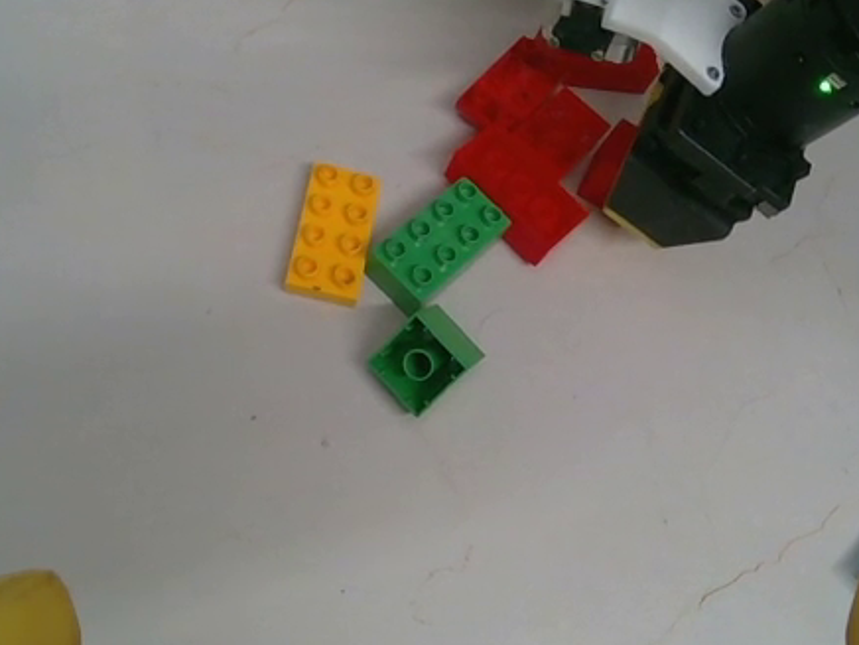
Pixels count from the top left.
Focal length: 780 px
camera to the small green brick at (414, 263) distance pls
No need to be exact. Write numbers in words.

Thirty-four centimetres.

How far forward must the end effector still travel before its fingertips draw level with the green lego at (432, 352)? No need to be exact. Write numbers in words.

Twenty-one centimetres.

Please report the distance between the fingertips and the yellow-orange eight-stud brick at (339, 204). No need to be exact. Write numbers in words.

Twenty-seven centimetres.

